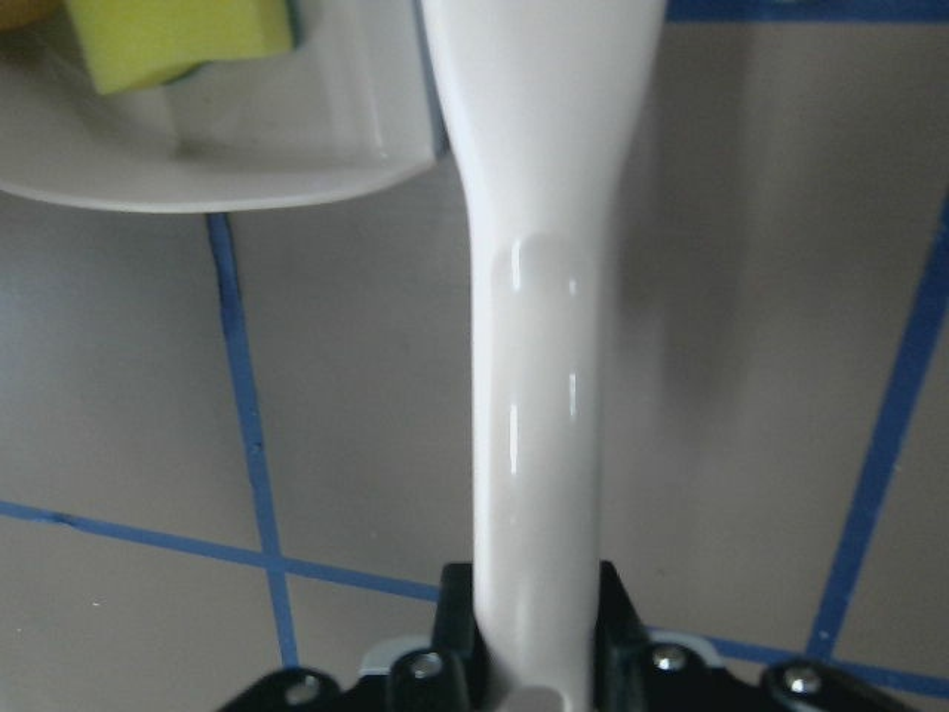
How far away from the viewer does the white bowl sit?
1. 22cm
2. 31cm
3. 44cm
1
